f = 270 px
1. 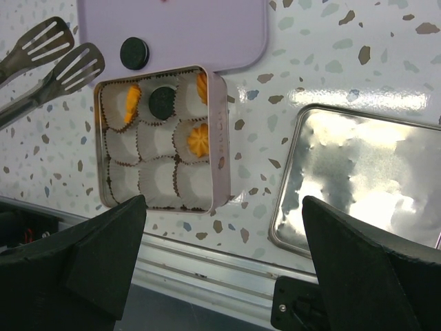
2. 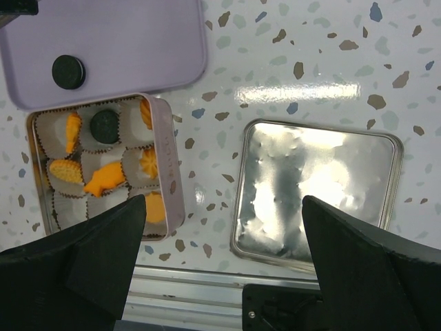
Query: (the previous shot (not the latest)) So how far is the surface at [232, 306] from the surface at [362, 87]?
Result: 333 millimeters
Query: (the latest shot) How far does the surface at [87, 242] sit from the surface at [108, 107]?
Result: 318 millimeters
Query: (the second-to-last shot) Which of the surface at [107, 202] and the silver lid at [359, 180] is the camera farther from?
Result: The surface at [107, 202]
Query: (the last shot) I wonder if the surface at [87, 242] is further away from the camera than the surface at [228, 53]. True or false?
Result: False
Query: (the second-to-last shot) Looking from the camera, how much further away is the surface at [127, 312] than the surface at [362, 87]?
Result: 146 millimeters
